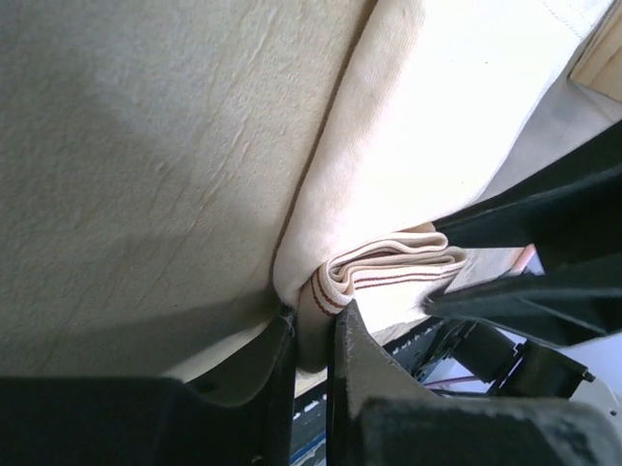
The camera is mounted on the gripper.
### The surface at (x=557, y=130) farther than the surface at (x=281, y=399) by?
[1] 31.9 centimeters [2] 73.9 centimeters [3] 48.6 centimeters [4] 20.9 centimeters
[4]

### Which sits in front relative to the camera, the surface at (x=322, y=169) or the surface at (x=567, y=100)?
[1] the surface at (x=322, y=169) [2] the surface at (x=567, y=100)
[1]

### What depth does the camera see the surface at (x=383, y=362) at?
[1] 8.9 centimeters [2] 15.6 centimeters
[1]

